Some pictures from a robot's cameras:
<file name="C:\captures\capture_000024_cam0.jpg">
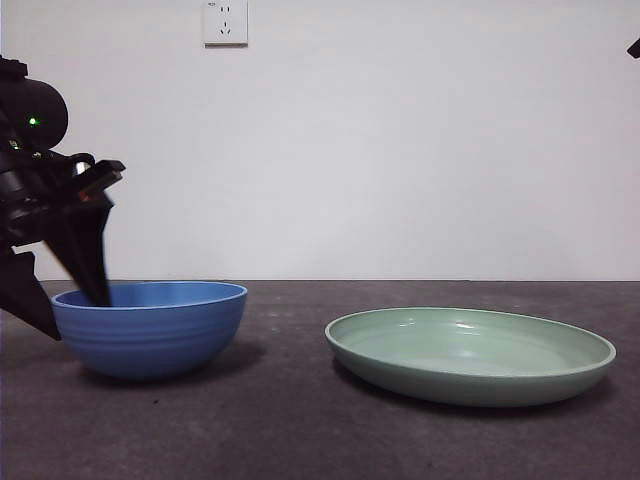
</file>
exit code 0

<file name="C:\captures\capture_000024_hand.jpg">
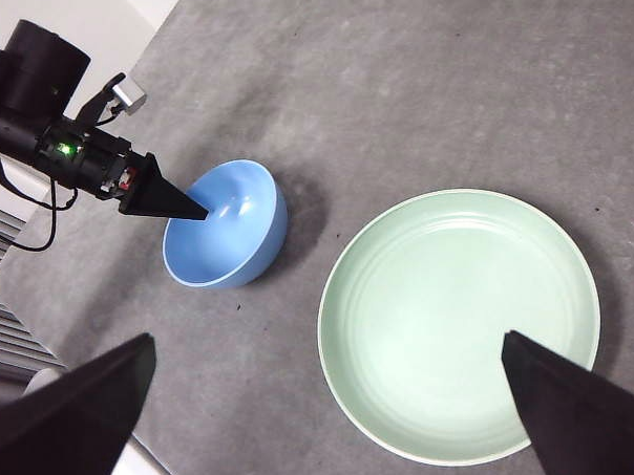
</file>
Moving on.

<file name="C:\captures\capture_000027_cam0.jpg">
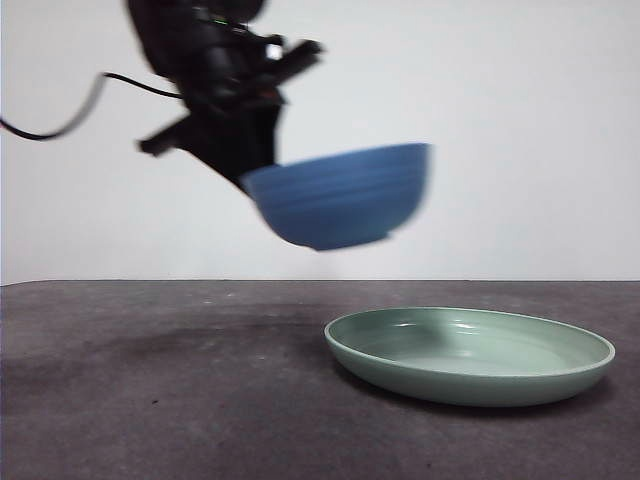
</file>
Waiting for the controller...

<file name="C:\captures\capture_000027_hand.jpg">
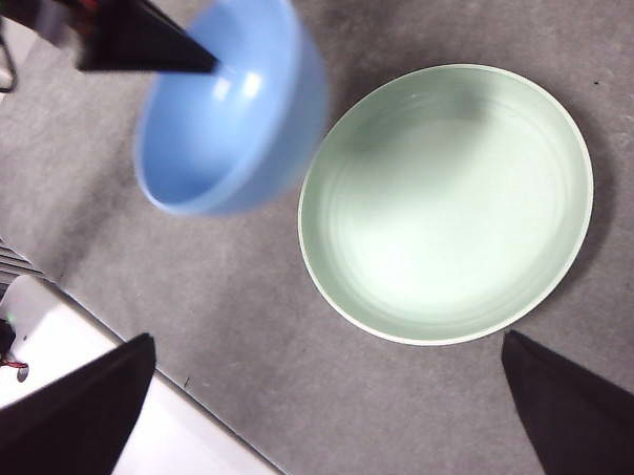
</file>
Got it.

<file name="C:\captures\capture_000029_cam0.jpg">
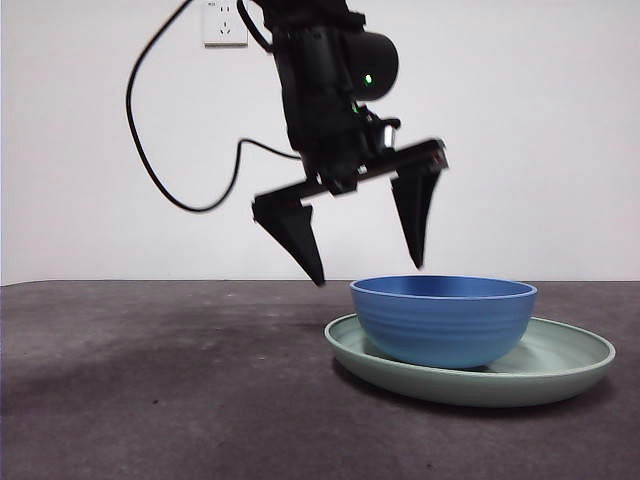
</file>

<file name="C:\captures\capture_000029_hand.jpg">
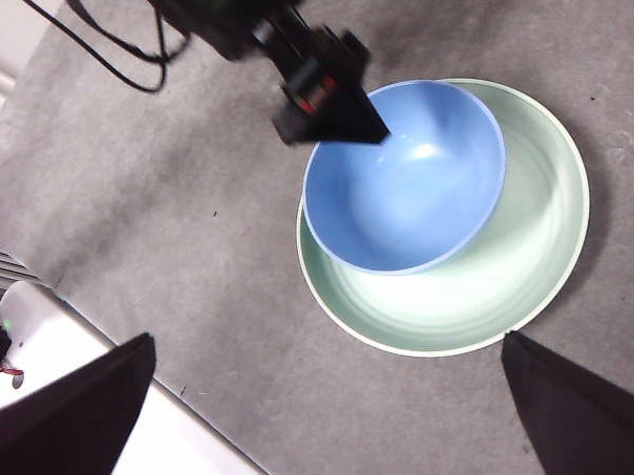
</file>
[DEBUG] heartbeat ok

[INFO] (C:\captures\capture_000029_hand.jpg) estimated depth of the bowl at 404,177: 36 centimeters.
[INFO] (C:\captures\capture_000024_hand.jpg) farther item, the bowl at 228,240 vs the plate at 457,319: The bowl.
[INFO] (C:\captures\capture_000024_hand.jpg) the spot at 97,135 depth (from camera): 42 centimeters.
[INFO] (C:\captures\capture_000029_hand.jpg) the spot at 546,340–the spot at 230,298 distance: 25 centimeters.
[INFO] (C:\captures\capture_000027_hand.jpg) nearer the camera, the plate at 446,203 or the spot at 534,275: The spot at 534,275.
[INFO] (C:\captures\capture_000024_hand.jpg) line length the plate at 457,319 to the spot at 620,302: 11 centimeters.
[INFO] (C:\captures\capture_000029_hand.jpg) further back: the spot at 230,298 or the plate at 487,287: The spot at 230,298.
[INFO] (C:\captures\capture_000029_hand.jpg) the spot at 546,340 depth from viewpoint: 29 centimeters.
